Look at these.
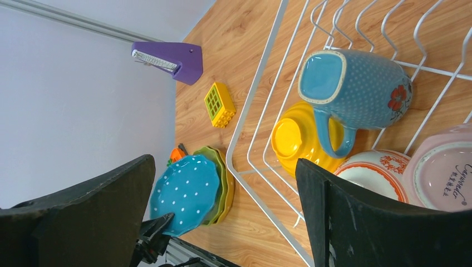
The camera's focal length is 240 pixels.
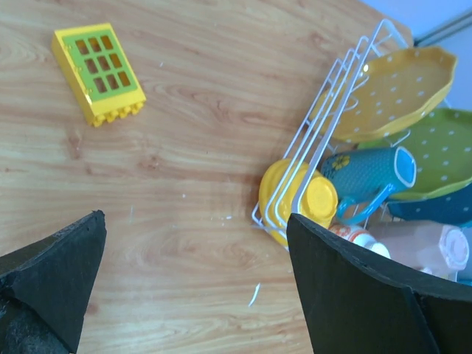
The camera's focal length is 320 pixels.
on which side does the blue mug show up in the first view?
right
